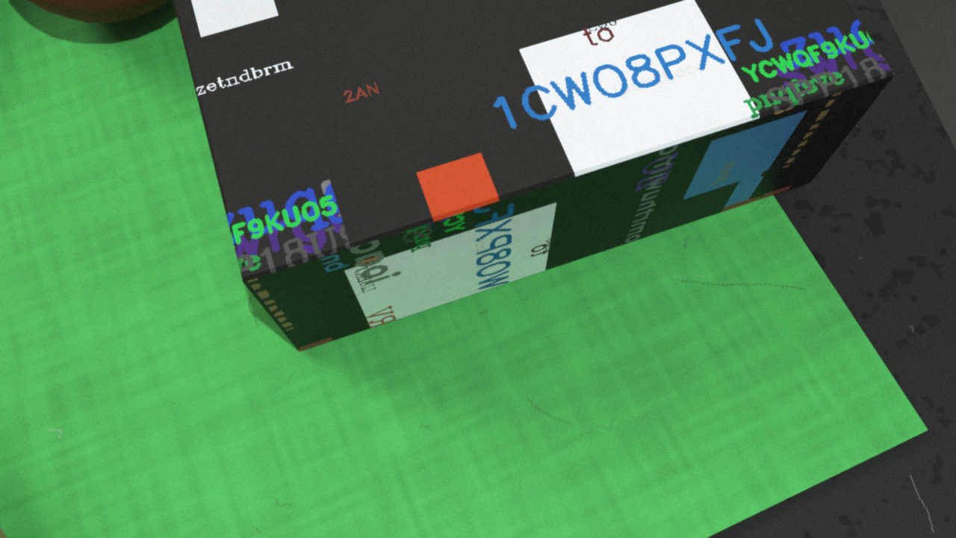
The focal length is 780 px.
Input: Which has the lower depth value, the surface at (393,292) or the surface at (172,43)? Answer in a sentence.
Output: The surface at (393,292) is closest.
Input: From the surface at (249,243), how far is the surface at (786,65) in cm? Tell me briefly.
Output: Around 14 cm.
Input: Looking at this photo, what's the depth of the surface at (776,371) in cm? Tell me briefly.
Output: About 22 cm.
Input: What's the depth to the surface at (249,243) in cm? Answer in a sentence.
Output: I'd estimate 18 cm.
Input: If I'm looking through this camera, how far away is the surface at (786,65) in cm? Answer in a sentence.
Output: The depth is 19 cm.
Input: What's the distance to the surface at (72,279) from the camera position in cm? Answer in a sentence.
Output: It's about 24 cm away.
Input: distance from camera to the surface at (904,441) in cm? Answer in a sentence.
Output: It's about 22 cm away.
